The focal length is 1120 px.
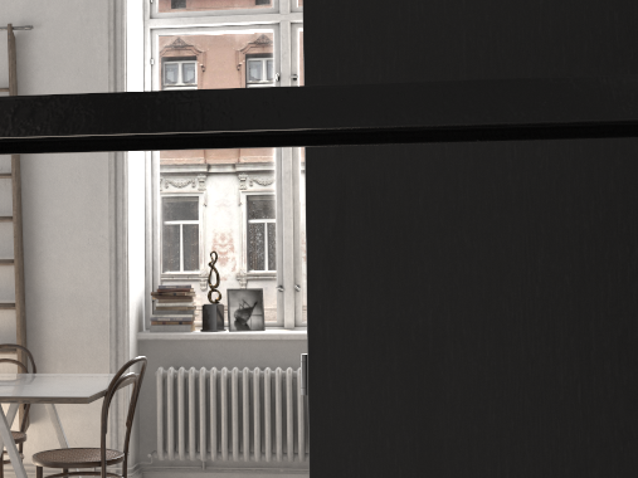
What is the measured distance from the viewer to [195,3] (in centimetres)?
697

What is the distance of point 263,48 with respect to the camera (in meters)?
6.94

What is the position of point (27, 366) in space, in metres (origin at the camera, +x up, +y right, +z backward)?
(-0.75, -1.70, -6.41)

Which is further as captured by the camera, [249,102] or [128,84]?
[128,84]

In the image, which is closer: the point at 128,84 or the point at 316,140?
the point at 316,140

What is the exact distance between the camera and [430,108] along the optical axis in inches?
22.5

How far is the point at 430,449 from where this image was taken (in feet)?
3.84

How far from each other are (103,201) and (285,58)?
1.45 m

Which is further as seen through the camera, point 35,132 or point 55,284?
point 55,284

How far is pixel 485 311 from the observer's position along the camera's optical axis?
1174 millimetres

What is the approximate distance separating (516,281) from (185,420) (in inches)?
220

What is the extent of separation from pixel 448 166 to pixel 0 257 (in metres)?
5.65

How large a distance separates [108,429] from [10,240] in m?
1.25

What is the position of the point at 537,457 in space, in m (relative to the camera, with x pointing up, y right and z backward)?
(-0.22, 0.22, -1.17)

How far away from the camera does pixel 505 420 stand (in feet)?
3.84

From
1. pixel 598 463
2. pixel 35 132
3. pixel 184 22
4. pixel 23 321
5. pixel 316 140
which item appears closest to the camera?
pixel 35 132

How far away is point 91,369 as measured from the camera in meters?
6.41

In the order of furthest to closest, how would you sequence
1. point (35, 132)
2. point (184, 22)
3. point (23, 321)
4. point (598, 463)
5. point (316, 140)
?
point (184, 22) → point (23, 321) → point (598, 463) → point (316, 140) → point (35, 132)

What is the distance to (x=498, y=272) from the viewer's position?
117cm

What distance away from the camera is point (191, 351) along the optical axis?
21.9 ft

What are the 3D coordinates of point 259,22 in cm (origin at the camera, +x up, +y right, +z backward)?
(135, -37, -690)

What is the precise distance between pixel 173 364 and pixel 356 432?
18.4 feet

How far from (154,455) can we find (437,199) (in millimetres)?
5609
